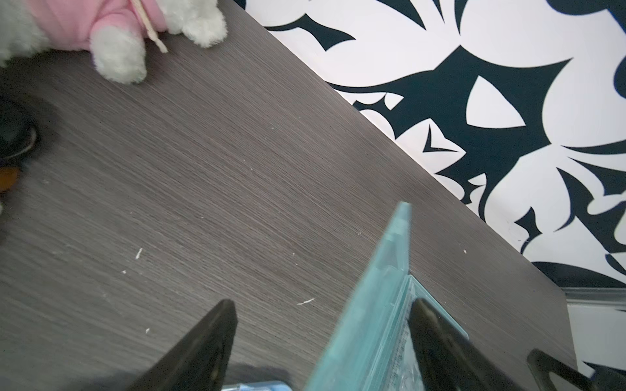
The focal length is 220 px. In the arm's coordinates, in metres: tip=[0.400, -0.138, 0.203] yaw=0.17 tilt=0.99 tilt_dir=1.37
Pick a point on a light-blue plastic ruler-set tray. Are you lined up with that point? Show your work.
Light-blue plastic ruler-set tray: pixel (381, 351)
Going straight down, the gripper lands at: (238, 302)
Error right in the picture ≈ 0.196 m
Error up in the picture ≈ -0.060 m
Picture right, in the arm's axes = (cos(yaw), sin(yaw)) = (cos(0.17), sin(0.17)) = (0.986, 0.169)
Picture up, in the arm's axes = (-sin(yaw), cos(yaw)) = (-0.169, 0.986)
Move = error right × picture right + error up × picture up = 0.196 × (0.986, 0.169) + (-0.060) × (-0.169, 0.986) = (0.203, -0.026) m
New position = tip + move = (0.400, -0.138) + (0.203, -0.026) = (0.603, -0.164) m
Length of the move = √(0.203² + (-0.026)²) = 0.205 m
Lined up (within 0.02 m)? 0.205 ≥ 0.02, so no
